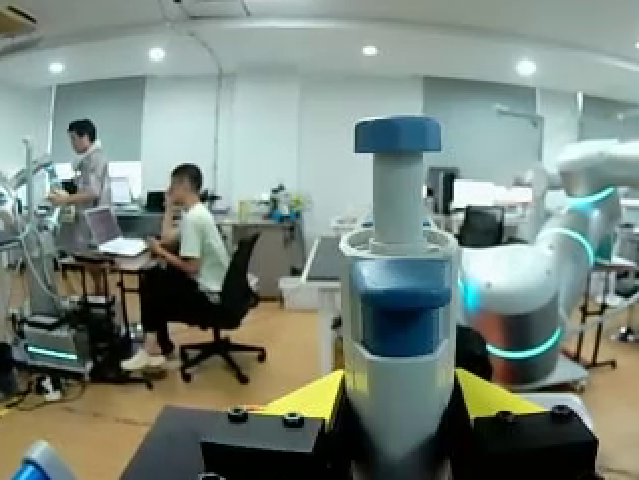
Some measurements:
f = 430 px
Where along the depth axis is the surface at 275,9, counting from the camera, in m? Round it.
Roughly 3.3 metres.
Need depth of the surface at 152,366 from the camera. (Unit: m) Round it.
Roughly 2.3 metres.
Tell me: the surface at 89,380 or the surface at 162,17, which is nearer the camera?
The surface at 89,380.
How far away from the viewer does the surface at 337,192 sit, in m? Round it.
Roughly 5.4 metres.
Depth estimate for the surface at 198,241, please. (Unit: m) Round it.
Roughly 2.4 metres.
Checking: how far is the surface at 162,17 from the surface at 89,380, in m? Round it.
Roughly 3.0 metres.
